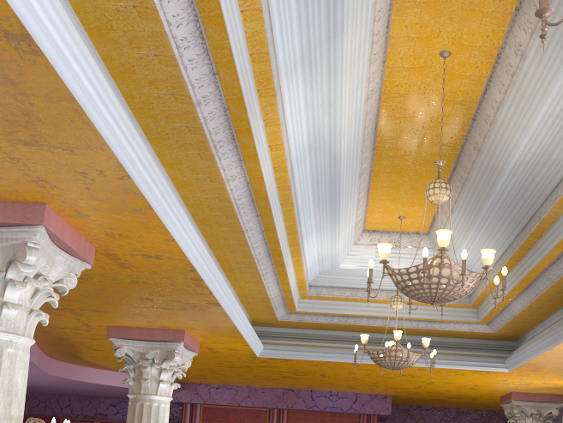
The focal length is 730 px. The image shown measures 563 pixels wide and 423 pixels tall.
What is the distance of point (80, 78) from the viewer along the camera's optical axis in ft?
12.1

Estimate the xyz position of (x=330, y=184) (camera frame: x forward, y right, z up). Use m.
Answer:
(7.78, 0.51, 0.27)

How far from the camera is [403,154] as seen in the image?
26.7 ft

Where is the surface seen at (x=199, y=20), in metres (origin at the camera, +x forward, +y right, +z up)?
(4.25, -0.43, 0.99)

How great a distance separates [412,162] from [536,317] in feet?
10.8

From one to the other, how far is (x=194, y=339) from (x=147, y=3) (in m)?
6.93

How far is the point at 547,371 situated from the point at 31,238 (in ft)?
27.8

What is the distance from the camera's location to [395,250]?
1060 cm

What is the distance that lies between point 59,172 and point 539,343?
271 inches

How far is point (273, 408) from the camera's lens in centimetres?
1613

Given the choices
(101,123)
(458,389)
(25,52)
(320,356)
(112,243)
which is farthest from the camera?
(458,389)

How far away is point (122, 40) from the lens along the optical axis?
433cm

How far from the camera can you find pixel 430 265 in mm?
5356

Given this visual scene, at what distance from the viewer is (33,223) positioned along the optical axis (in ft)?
17.2

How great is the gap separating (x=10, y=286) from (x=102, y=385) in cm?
1041

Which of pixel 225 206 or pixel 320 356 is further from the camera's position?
pixel 320 356

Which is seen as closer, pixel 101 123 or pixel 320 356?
pixel 101 123

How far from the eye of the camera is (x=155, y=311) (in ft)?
28.3

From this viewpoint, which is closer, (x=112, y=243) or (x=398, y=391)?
(x=112, y=243)

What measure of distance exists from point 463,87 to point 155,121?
2.93 m

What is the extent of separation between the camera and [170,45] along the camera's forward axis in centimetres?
433

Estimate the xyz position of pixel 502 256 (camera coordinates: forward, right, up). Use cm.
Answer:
(888, 268, -53)

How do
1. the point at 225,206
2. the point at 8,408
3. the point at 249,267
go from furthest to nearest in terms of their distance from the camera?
1. the point at 249,267
2. the point at 225,206
3. the point at 8,408
